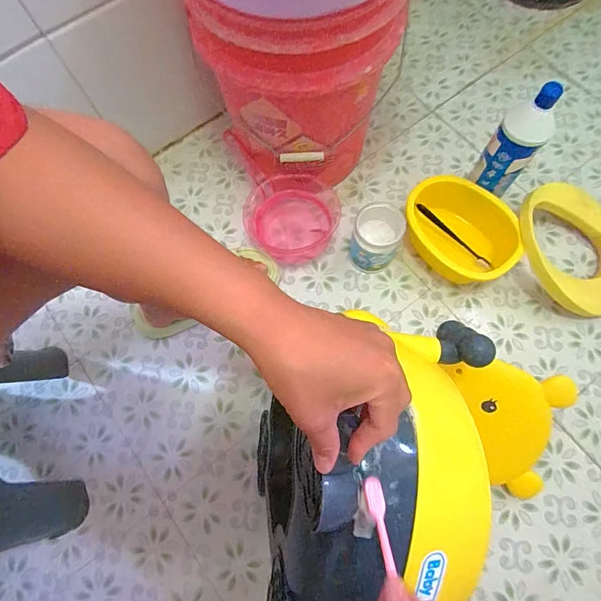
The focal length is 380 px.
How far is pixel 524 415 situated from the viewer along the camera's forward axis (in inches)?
21.57

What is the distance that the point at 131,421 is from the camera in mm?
677

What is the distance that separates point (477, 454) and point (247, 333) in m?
0.30

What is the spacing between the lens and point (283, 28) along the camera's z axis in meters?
0.44

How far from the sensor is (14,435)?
0.68 m

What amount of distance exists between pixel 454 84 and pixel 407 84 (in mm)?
107

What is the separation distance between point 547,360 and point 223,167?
74.1 centimetres

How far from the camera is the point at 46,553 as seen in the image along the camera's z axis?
24.34 inches

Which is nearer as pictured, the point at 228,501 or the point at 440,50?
the point at 228,501

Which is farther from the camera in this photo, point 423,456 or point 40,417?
point 40,417

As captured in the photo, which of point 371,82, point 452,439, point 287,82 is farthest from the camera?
point 371,82

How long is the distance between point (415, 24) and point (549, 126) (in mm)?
540

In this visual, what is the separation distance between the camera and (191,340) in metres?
0.71

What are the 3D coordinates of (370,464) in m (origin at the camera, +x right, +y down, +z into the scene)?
(0.055, 0.128, 0.298)

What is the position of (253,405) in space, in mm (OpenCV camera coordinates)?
(-83, 184, 672)

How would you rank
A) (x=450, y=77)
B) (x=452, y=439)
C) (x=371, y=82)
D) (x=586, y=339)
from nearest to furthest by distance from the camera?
(x=452, y=439)
(x=371, y=82)
(x=586, y=339)
(x=450, y=77)

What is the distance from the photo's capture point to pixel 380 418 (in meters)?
0.24

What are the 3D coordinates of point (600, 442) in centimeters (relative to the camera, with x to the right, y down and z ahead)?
(51.3, 24.3, 65.2)

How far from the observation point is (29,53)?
59.9 centimetres

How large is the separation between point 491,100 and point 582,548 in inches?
34.87

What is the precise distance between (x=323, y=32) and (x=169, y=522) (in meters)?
0.74

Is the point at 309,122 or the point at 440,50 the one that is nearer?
the point at 309,122

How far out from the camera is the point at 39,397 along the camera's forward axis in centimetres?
69.9
